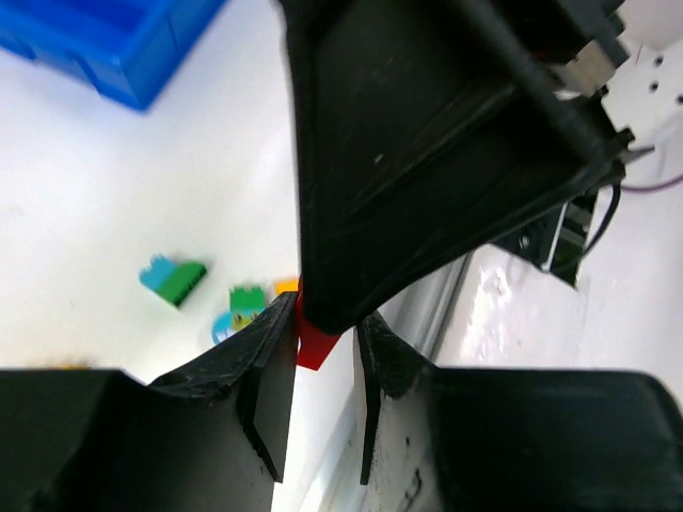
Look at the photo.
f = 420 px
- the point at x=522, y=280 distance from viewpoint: 47 centimetres
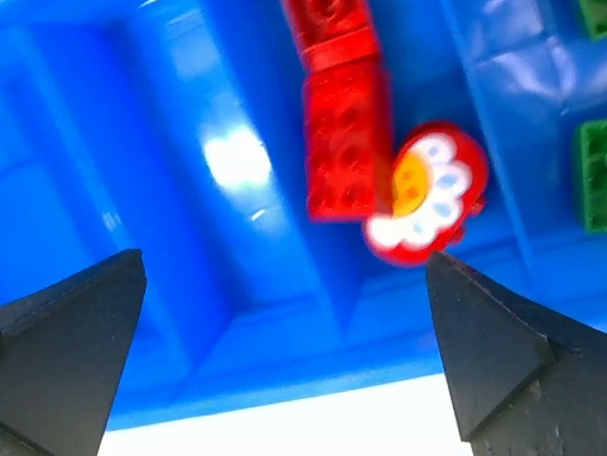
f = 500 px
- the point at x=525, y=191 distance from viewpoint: 23 centimetres
